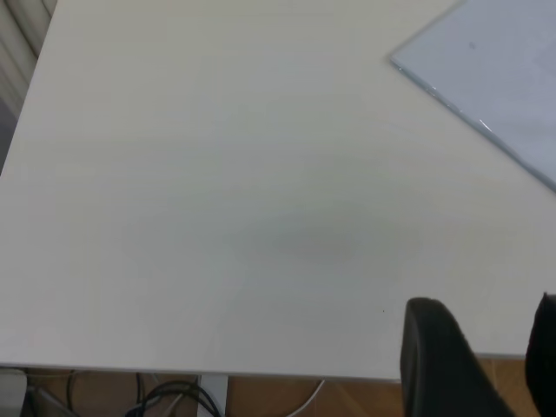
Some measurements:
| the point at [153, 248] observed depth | 50.0 centimeters |
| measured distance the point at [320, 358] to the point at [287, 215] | 13.7 centimeters |
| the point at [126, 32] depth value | 60.9 centimeters |
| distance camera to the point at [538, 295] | 47.3 centimeters |
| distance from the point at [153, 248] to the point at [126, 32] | 26.8 centimeters |
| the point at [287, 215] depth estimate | 51.1 centimeters |
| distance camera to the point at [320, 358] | 45.6 centimeters |
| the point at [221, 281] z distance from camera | 48.5 centimeters |
